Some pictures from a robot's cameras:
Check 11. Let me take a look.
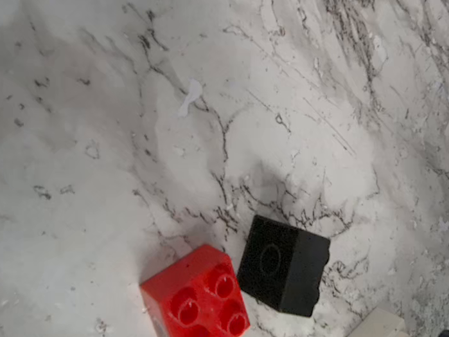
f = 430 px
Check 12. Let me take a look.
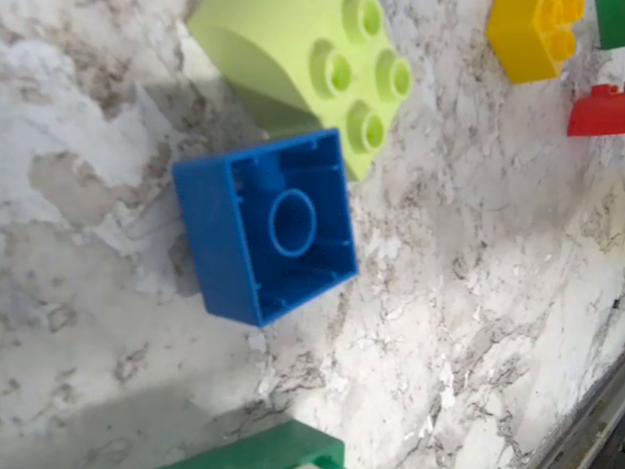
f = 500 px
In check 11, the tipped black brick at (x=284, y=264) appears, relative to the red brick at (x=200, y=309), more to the right.
